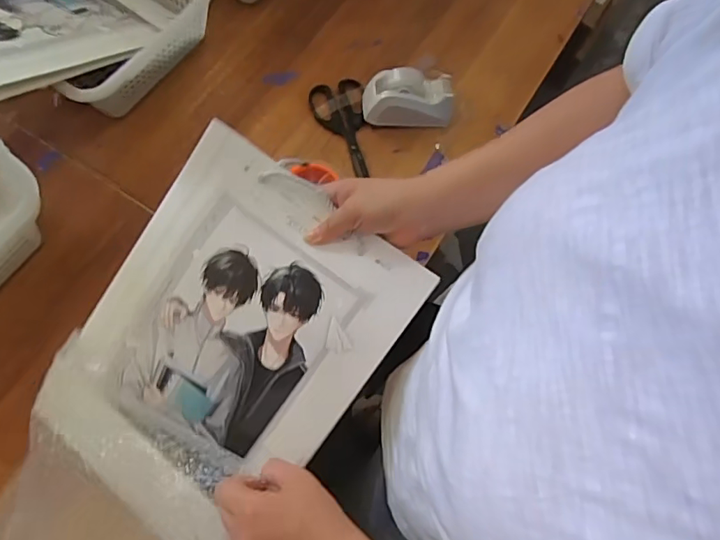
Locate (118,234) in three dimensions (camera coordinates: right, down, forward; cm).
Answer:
(-31.1, -4.5, 66.8)

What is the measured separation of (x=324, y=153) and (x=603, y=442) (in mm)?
594

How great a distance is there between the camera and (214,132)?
0.488 m

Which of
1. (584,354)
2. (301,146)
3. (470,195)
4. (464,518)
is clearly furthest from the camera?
(301,146)

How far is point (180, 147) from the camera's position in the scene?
718mm

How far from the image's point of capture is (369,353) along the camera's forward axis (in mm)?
465

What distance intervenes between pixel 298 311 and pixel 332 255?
5.9 cm

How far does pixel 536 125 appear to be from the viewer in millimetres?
459

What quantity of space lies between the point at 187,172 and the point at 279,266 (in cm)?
12.6

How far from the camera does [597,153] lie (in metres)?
0.273

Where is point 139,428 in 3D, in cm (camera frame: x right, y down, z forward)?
(-20.6, 14.7, 48.5)

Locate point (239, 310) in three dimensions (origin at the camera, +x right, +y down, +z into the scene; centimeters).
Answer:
(-11.1, 3.7, 48.3)

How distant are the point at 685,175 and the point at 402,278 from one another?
26.4 centimetres

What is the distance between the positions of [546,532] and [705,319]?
101 millimetres

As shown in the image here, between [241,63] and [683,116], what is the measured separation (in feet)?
2.194

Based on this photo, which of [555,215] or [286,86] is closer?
[555,215]

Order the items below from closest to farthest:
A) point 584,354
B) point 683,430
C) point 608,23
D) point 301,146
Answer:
1. point 683,430
2. point 584,354
3. point 301,146
4. point 608,23

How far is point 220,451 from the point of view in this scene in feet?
1.476

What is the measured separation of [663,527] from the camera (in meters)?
0.184

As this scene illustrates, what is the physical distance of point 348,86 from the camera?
0.761 meters

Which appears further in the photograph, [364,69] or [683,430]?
[364,69]

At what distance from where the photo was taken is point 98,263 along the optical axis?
661 millimetres

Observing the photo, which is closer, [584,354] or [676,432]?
[676,432]
